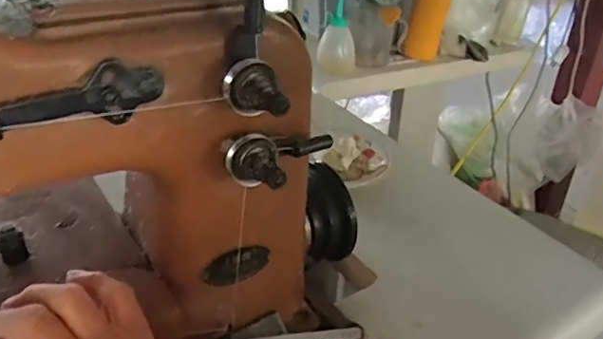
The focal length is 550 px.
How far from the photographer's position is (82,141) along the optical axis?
29.7 centimetres

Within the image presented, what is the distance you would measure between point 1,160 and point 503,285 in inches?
18.34

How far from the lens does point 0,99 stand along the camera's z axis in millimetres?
258

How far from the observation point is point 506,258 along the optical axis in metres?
0.552

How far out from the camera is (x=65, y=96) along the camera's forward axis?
0.263m

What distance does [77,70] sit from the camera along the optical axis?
27.0cm

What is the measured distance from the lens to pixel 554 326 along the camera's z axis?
519 mm

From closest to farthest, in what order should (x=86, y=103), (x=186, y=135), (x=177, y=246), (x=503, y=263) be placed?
(x=86, y=103), (x=186, y=135), (x=177, y=246), (x=503, y=263)

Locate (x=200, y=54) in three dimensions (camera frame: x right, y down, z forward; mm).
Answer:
(-55, -63, 302)

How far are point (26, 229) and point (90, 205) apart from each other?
4.8cm

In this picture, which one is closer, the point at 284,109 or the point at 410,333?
the point at 284,109

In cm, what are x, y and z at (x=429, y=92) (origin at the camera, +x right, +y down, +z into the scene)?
(26.2, -15.7, 111.0)

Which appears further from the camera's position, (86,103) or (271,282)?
(271,282)

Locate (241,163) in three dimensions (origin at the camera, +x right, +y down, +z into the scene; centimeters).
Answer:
(-3.6, -0.3, 33.1)

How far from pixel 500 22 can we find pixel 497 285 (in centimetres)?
77.3

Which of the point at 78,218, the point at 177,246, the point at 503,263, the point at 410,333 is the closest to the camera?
the point at 177,246

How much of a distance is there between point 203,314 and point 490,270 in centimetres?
30.8

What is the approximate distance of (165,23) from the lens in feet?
0.954

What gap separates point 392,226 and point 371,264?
52 millimetres

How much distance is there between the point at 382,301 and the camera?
22.19 inches

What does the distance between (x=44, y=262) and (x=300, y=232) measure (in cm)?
18.0

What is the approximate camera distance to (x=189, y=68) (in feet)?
0.987

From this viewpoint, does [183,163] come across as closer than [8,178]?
No
